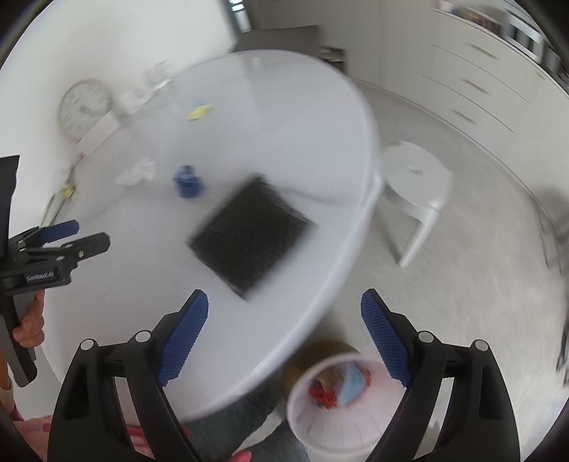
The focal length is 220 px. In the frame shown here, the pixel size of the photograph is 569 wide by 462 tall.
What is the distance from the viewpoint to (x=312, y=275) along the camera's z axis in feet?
0.756

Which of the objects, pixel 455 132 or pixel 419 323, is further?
pixel 455 132

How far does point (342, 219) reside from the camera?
0.828ft

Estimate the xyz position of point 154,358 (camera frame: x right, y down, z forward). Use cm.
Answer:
(-4.8, 4.6, 6.2)

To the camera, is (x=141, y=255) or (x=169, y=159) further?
(x=169, y=159)

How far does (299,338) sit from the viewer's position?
20.9cm

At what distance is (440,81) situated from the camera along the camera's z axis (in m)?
0.988

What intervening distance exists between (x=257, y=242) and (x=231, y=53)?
0.904 m

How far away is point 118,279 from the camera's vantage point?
280mm

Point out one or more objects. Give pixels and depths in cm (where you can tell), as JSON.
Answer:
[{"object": "white oval table", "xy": [142, 266], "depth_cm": 28.0}, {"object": "yellow scrap", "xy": [200, 111], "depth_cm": 42.0}, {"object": "black mesh mat", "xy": [250, 234]}, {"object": "white bin", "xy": [334, 408]}, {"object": "white stool", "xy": [413, 184], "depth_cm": 61.1}, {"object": "round clock", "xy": [84, 107]}]

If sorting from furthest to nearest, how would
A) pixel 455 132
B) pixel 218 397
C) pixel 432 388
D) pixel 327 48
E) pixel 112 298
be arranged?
pixel 327 48 → pixel 455 132 → pixel 112 298 → pixel 218 397 → pixel 432 388

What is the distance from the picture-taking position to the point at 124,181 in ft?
1.182

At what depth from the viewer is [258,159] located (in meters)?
0.321

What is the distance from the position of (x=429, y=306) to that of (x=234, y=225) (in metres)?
0.986

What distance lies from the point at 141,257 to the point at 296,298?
0.244 m

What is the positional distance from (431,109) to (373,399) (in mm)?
1928

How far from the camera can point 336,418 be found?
0.430 meters

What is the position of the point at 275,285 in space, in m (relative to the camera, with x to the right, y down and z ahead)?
(-0.008, 0.055, 0.233)
